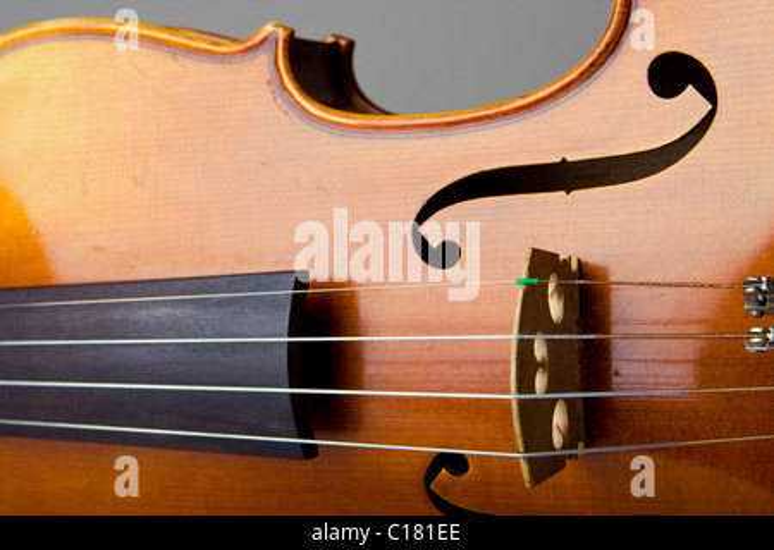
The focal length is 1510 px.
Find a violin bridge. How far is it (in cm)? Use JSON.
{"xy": [546, 365], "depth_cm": 27.4}
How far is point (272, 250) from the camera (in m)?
0.31
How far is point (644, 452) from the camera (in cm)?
28.1
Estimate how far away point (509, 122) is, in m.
0.29
